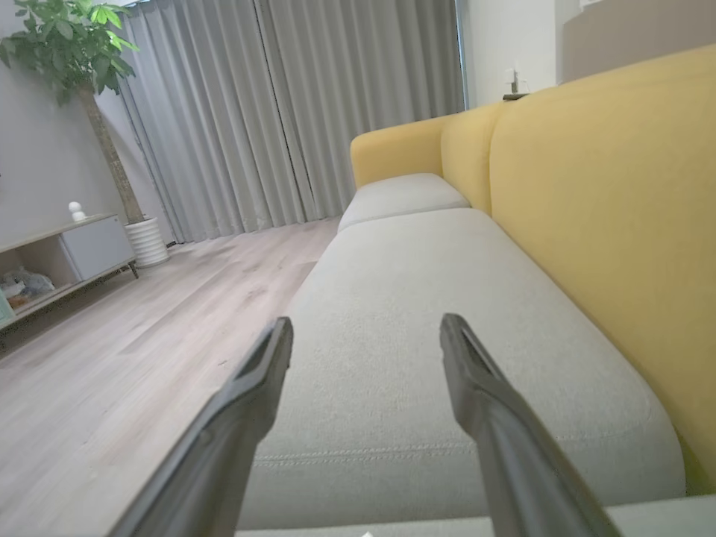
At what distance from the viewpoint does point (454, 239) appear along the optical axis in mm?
937

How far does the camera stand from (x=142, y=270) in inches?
114.84

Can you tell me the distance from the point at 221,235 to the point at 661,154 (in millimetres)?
3647

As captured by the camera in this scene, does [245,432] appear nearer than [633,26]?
Yes

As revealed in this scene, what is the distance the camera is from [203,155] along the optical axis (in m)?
3.438

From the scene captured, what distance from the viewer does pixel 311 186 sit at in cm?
344.5

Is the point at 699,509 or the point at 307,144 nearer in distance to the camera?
the point at 699,509

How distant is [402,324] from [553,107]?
589mm

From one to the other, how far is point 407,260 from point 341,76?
2.793m

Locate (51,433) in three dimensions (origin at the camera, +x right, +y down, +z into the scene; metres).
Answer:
(-0.955, 0.511, 1.083)

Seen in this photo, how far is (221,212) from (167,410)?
9.116ft

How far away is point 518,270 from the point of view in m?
0.696

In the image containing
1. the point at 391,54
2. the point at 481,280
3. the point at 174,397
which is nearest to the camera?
the point at 481,280

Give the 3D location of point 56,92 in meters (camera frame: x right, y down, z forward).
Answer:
(-2.130, -1.241, 2.633)

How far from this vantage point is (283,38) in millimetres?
3093

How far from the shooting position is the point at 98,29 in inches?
102.10

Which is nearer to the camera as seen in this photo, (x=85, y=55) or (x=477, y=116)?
(x=477, y=116)

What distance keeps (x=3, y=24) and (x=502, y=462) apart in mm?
3599

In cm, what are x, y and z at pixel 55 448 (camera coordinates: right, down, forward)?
(-88.0, 52.1, 100.8)

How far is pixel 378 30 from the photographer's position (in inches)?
118.89

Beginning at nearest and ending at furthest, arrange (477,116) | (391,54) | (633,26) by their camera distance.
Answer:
1. (633,26)
2. (477,116)
3. (391,54)

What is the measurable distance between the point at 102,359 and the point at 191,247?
205.8 centimetres

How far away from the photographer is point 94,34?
2.564 meters
